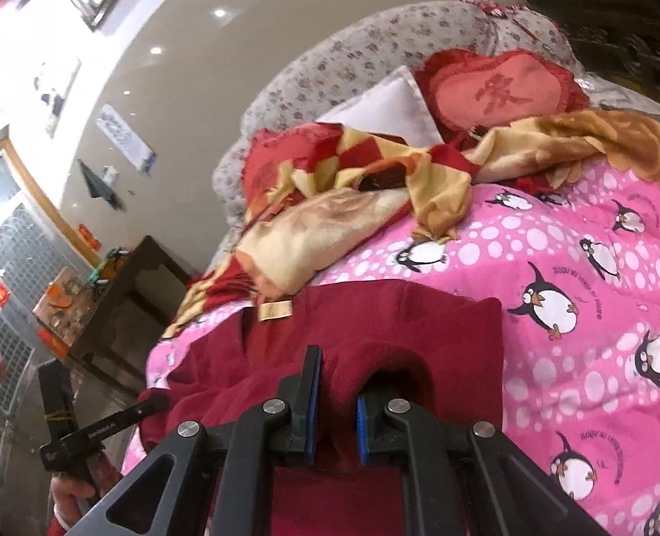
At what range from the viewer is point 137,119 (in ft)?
3.473

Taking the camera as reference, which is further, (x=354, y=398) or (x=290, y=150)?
(x=290, y=150)

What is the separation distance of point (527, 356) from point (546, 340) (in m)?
0.018

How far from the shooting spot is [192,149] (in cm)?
118.3

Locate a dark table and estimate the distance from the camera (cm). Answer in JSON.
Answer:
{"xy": [125, 294], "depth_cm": 139.4}

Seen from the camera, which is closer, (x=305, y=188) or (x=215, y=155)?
(x=305, y=188)

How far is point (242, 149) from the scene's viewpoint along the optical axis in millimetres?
879

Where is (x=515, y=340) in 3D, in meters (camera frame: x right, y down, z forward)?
(0.129, 0.049, 0.158)

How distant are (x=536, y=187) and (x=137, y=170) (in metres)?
1.789

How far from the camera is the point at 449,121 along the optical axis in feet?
1.849

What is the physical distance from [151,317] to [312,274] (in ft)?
8.418

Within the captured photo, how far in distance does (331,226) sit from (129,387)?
2369mm

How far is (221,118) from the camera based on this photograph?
1066 millimetres

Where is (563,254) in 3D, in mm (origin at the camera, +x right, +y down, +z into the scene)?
(181, -14, 160)

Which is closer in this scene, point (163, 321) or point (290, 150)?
point (290, 150)

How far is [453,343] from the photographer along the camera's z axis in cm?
15.8

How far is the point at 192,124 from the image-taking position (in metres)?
1.090

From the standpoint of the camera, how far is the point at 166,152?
119.9 cm
